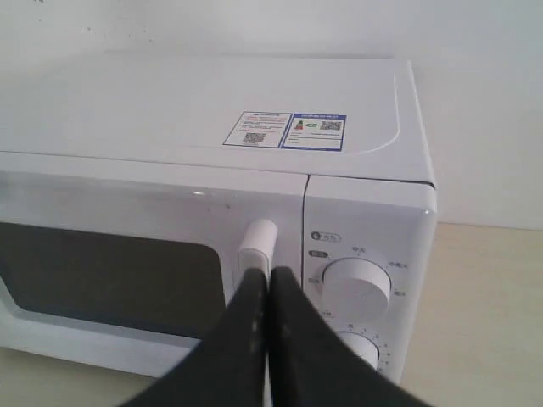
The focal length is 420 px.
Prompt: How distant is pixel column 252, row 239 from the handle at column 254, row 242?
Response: Approx. 0.5 cm.

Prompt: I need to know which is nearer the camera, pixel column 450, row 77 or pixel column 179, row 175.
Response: Pixel column 179, row 175.

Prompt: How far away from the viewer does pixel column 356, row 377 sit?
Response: Approx. 6.7 cm.

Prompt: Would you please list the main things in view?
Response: White microwave-like appliance, handle, knobs, stickers, dark gripper, light wooden surface, pale wall

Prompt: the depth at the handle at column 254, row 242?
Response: Approx. 25.9 cm.

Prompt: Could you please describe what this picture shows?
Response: A white microwave-like appliance with a dark window, a handle and round knobs sits on a light wooden surface against a pale wall, with a dark gripper in the foreground.

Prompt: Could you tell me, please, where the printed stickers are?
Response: On top of the white appliance

